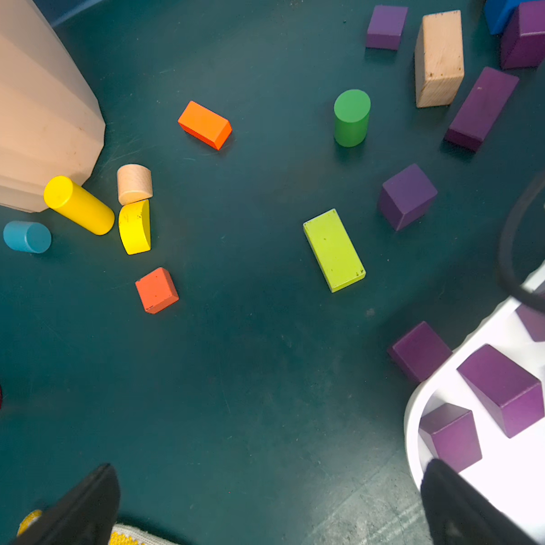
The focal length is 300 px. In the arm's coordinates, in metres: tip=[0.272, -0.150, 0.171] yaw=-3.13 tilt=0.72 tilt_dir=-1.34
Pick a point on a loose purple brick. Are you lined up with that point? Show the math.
Loose purple brick: pixel (419, 352)
Spot straight below the gripper: (304, 408)
Offset right in the image: about 0.082 m
Offset up in the image: about 0.039 m
Image right, in the arm's axes = (cos(yaw), sin(yaw)) = (cos(-3.13), sin(-3.13)) = (-1.000, -0.012)
Image up, in the arm's axes = (-sin(yaw), cos(yaw)) = (0.012, -1.000)
Move = offset right * image right + offset up * image up = 0.082 * (-1.000, -0.012) + 0.039 * (0.012, -1.000) = (-0.082, -0.040) m
New position = tip + move = (0.272, -0.150) + (-0.082, -0.040) = (0.190, -0.190) m
Length of the move = sqrt((-0.082)^2 + (-0.040)^2) = 0.091 m
Lined up (within 0.02 m)? 0.091 >= 0.02, so no
